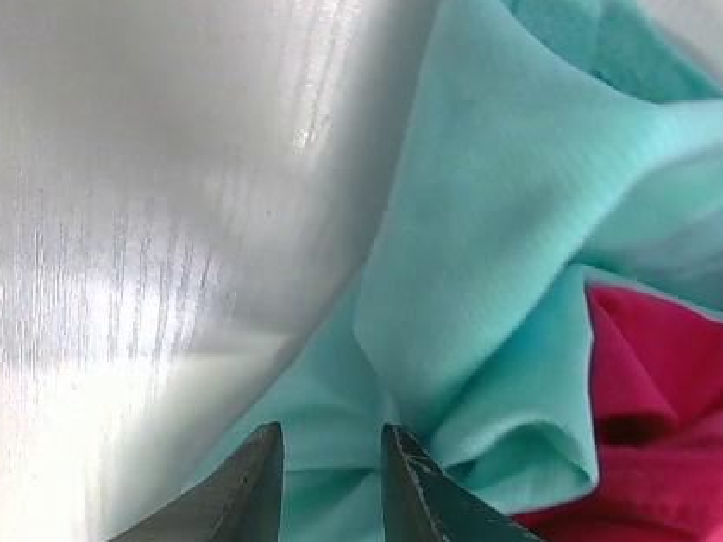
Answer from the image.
The teal shirt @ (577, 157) is positioned to the gripper's right.
Measured along the approach axis, the fingertips are short of the teal shirt by 16 mm.
